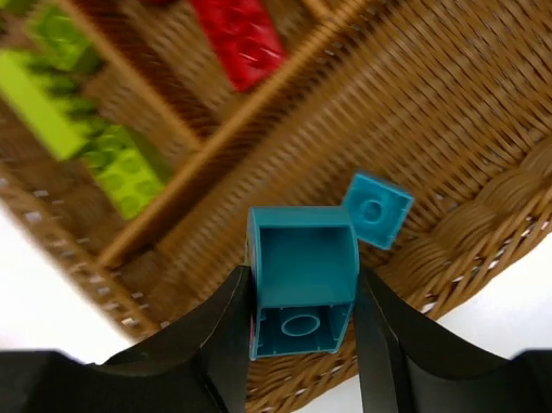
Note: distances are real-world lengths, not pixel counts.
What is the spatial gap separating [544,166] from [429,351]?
162mm

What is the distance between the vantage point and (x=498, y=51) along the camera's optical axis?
21.1 centimetres

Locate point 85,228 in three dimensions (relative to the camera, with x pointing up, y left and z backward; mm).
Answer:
(-12, 107, -249)

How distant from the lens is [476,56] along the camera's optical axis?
0.215 m

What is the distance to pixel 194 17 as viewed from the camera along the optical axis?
0.807 feet

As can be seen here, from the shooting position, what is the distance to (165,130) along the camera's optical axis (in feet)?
0.870

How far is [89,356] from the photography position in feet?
1.069

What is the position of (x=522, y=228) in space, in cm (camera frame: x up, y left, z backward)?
(-1.0, -10.9, -17.9)

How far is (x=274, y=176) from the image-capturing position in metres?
0.254

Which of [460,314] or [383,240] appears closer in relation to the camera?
[383,240]

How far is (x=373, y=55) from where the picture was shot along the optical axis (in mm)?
227

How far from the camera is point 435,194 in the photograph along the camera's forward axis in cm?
23.3

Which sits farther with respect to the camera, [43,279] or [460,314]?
[43,279]

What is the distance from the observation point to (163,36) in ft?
0.831

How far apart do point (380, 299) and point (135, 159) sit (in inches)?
7.38

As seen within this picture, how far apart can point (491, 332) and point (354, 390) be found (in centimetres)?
9.7

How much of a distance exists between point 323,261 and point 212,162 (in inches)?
3.85

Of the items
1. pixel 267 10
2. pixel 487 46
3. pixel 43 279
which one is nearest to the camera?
pixel 487 46

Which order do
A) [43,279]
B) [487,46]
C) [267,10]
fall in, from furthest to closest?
[43,279] → [267,10] → [487,46]

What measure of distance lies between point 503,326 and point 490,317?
1.0 centimetres

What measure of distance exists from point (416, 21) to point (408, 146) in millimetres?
65

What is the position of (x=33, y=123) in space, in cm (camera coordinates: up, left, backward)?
(4.6, 13.3, -24.6)

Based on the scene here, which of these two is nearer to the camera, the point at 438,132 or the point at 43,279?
the point at 438,132
